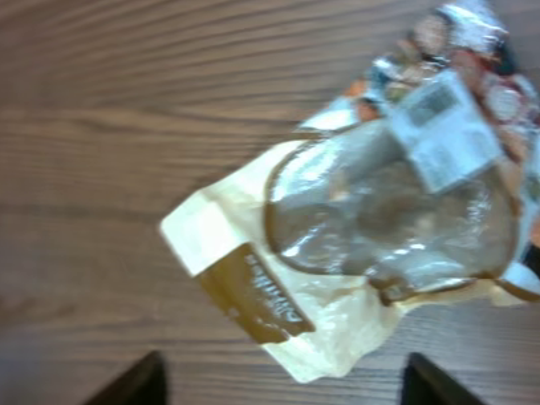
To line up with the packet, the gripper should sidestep right.
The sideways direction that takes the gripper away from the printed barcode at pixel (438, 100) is left.
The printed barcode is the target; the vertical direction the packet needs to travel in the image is up.
